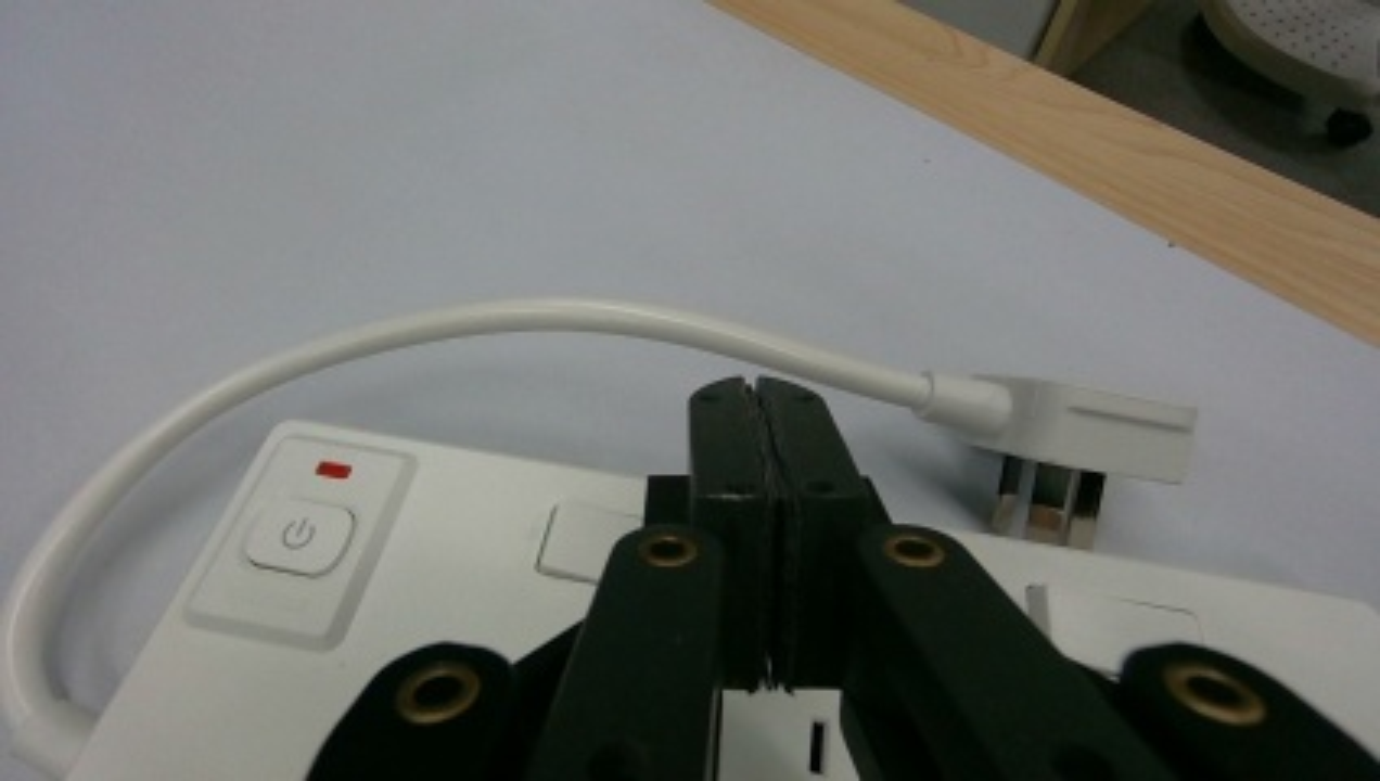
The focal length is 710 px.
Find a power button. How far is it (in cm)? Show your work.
Pixel: (301, 535)
Edges: (293, 574), (307, 503)
Size in pixels = sqrt((307 - 293)**2 + (574 - 503)**2) = 72 px
True size ~ 1.3 cm
Depth = focal length * true size / size in pixels = 710 * 1.3 / 72 = 12.8 cm
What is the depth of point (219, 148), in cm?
23.2
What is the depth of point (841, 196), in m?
0.222
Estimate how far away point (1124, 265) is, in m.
0.207
